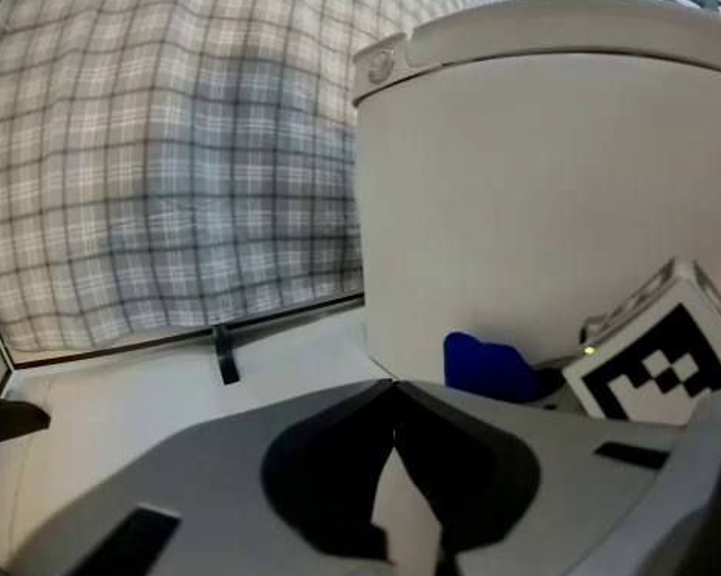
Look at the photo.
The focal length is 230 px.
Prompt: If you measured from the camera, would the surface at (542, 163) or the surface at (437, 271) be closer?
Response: The surface at (542, 163).

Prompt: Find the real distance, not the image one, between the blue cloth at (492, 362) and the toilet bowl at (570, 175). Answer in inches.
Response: Approximately 6.4 inches.

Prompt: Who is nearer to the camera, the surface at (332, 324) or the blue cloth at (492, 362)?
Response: The blue cloth at (492, 362).

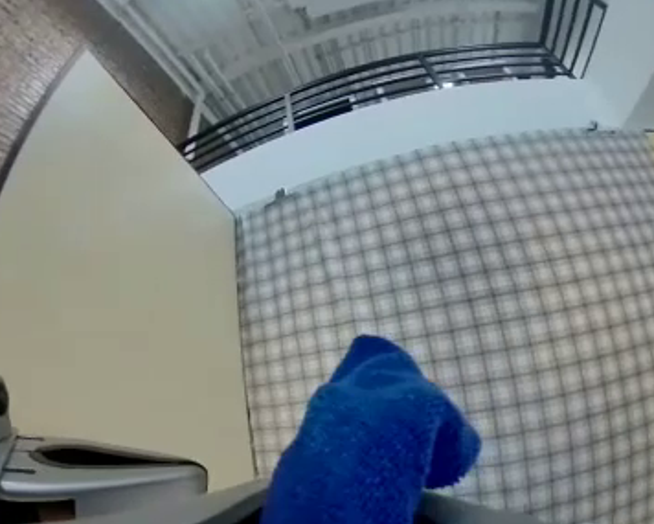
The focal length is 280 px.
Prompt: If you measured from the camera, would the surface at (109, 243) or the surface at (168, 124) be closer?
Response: The surface at (109, 243).

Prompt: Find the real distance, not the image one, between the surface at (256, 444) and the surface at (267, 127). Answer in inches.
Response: Approximately 96.8 inches.

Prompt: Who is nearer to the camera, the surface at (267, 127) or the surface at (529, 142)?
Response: The surface at (529, 142).

